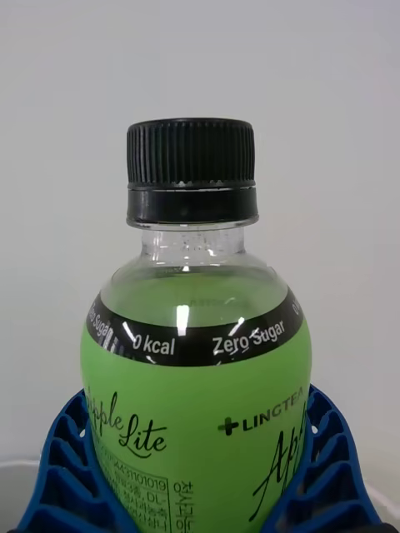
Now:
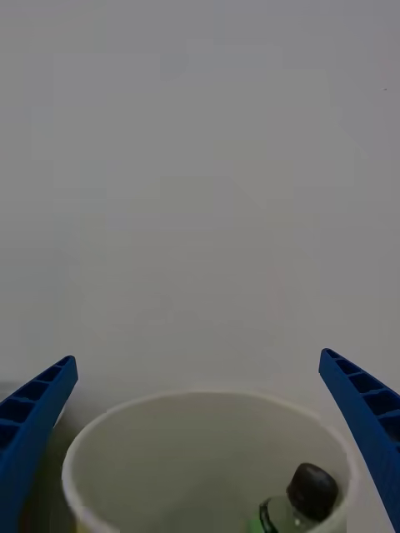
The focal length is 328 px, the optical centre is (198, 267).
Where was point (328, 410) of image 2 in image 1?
out of view
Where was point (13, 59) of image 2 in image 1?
out of view
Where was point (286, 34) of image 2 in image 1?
out of view
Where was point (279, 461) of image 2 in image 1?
out of view
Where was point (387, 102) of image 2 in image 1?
out of view
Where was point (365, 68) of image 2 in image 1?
out of view
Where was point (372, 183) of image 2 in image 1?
out of view
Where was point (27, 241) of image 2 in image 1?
out of view
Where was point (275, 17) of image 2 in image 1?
out of view
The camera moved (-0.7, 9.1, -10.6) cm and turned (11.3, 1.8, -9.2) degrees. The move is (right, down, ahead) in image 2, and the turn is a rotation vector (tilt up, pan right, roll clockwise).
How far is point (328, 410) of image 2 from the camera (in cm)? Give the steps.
Same point in image 1: out of view, so can't triangulate
Depth ~ 32.2 cm
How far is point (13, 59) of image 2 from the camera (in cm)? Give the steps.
Same point in image 1: out of view, so can't triangulate
Depth ~ 33.6 cm
